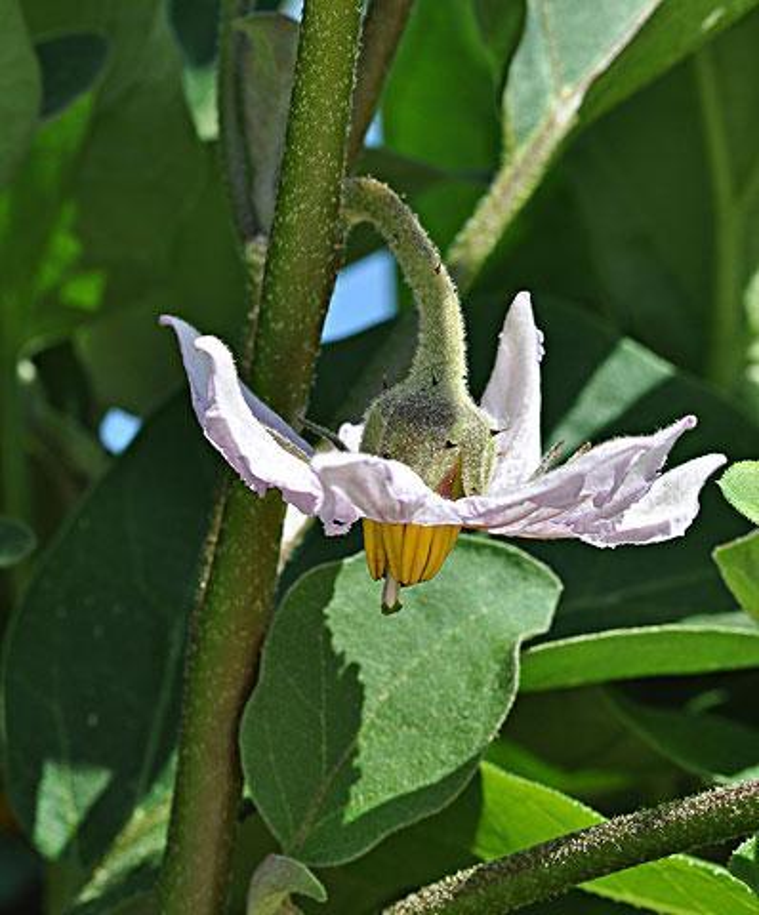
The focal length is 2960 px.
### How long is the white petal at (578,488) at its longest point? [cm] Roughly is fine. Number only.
2

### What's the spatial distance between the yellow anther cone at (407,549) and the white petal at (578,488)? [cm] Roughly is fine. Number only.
2

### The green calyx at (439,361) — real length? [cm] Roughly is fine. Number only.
3

